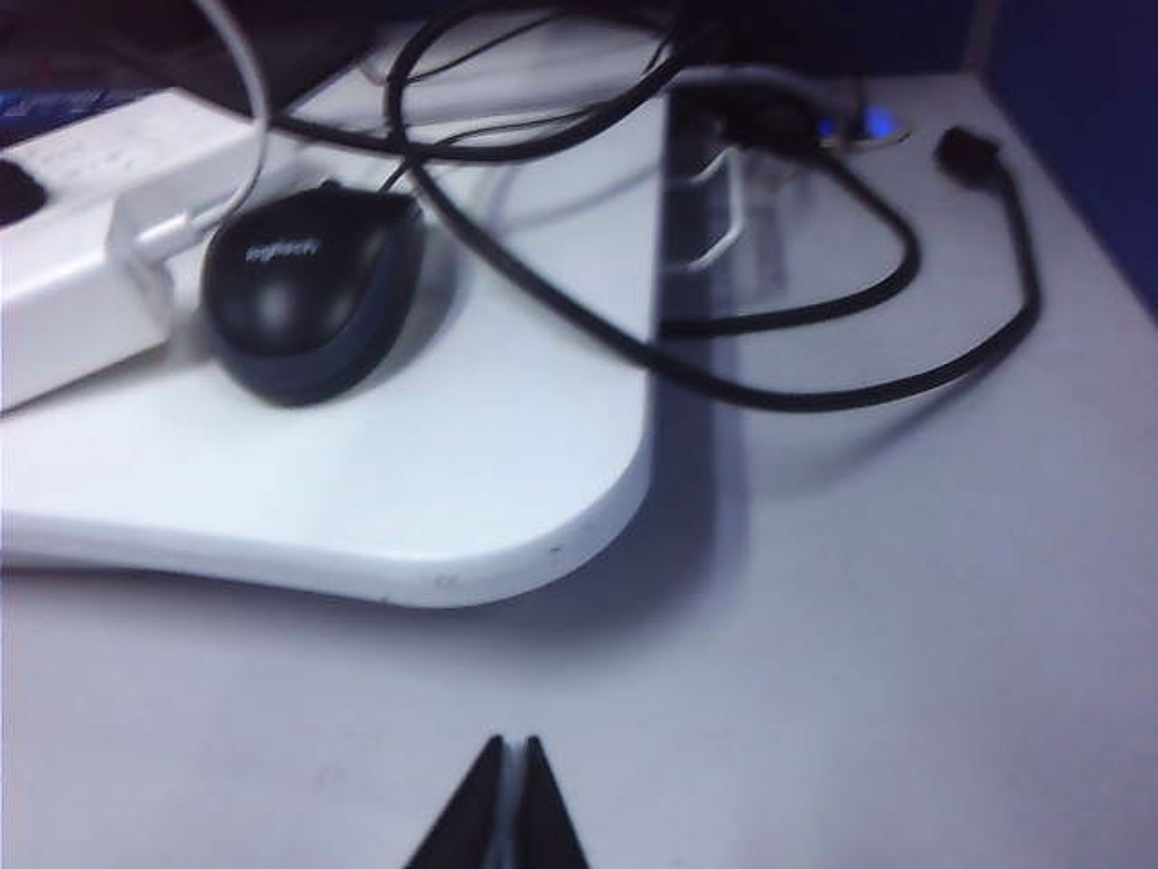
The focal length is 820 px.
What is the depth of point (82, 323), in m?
0.231
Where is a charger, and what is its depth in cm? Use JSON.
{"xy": [82, 288], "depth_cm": 22.7}
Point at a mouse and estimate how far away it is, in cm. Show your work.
Pixel: (312, 285)
Endpoints: (209, 331), (424, 257)
Size in the image = √((424 − 209)² + (331 − 257)²) = 227 px
Real size ≈ 6.8 cm
Distance = focal length × real size ÷ size in the image = 820 × 6.8 ÷ 227 = 24.6 cm
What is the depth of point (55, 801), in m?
0.206
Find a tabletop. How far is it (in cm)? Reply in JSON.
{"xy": [867, 632], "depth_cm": 22.8}
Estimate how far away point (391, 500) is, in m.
0.201
